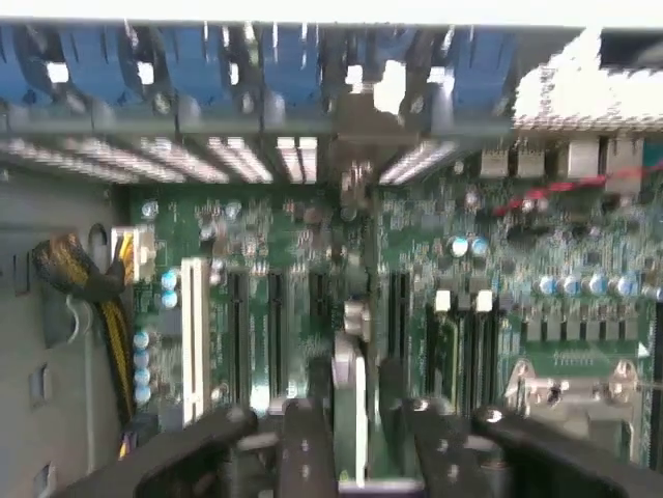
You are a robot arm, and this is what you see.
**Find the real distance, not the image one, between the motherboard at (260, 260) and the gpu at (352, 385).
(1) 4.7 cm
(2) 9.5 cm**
2

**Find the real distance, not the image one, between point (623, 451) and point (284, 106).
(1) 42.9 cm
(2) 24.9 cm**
2

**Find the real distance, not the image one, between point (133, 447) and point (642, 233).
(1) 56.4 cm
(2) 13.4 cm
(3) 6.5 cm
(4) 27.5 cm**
4

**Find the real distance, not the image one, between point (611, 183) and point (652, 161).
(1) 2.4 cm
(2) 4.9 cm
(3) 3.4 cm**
2

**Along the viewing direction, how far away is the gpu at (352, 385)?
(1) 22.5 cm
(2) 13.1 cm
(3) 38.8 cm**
2

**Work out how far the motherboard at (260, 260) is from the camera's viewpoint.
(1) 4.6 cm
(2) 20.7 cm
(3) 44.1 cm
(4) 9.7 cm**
2

